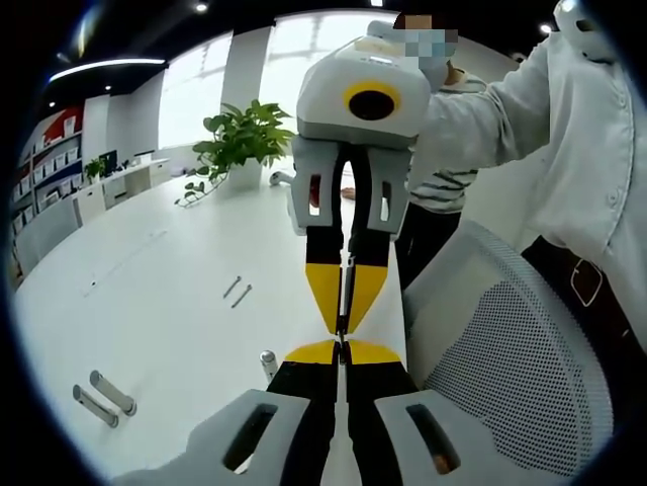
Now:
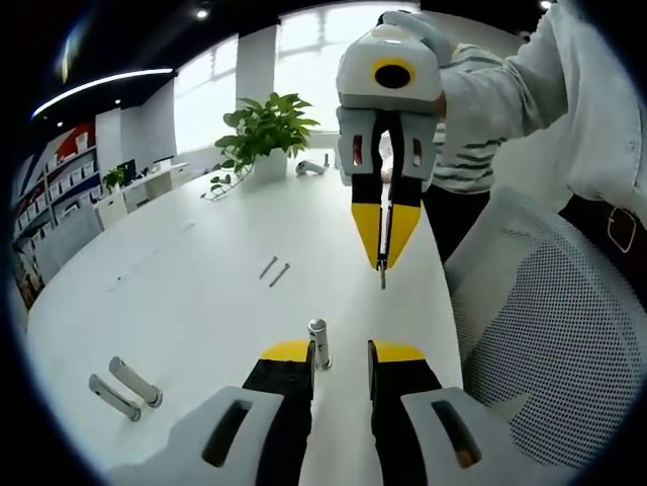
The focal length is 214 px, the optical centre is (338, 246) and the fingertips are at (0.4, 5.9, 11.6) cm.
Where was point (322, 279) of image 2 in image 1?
[282, 305]
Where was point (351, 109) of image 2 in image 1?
[310, 140]
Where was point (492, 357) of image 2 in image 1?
[444, 387]
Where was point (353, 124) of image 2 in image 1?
[311, 158]
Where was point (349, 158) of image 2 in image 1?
[304, 203]
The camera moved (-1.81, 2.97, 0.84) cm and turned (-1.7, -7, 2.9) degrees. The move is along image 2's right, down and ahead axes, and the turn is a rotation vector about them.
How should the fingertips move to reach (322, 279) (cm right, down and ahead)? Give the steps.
Same point in image 1: (282, 305)
Lens distortion: too large to triangulate
Depth: about 29.3 cm
Right of the camera = (x - centre x) * depth / focal length = (322 - 338) * 29.3 / 214 = -2.2 cm
Down from the camera = (y - centre y) * depth / focal length = (279 - 246) * 29.3 / 214 = 4.5 cm
Offset = (right, down, depth) - fingertips = (-2.2, 4.5, 29.3) - (0.4, 5.9, 11.6) = (-2.6, -1.4, 17.7) cm
Between the fingers? no
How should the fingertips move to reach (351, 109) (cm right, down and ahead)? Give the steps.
Same point in image 1: (310, 140)
Lens distortion: too large to triangulate
Depth: about 14.8 cm
Right of the camera: about 1.0 cm
Down from the camera: about -11.1 cm
Offset = (right, down, depth) - fingertips = (1.0, -11.1, 14.8) - (0.4, 5.9, 11.6) = (0.6, -17.0, 3.2) cm
Between the fingers? no
